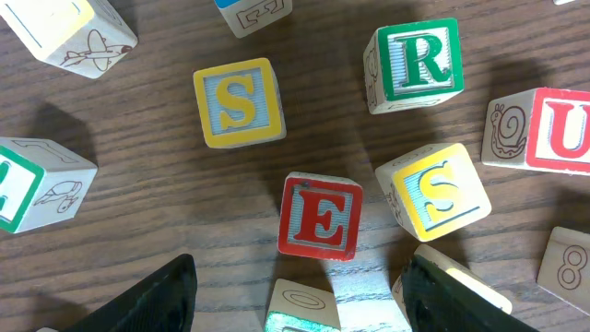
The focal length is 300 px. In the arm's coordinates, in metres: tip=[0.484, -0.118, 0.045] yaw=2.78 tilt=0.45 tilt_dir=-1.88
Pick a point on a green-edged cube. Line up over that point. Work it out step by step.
Green-edged cube: pixel (301, 309)
Spot straight below the gripper: (296, 253)
Gap right in the image: about 0.003 m
Gap up in the image: about -0.026 m
Image right, in the arm's axes = (cos(yaw), sin(yaw)) = (cos(2.78), sin(2.78)) = (-0.935, 0.354)
Image up, in the arm's axes = (-sin(yaw), cos(yaw)) = (-0.354, -0.935)
Move = gap right * image right + gap up * image up = 0.003 * (-0.935, 0.354) + (-0.026) * (-0.354, -0.935) = (0.006, 0.025) m
Target = tip + move = (0.484, -0.118) + (0.006, 0.025) = (0.490, -0.093) m
Length of the move = sqrt(0.006^2 + 0.025^2) = 0.026 m
Lined up to begin with (within 0.02 m)? 0.026 >= 0.02, so no
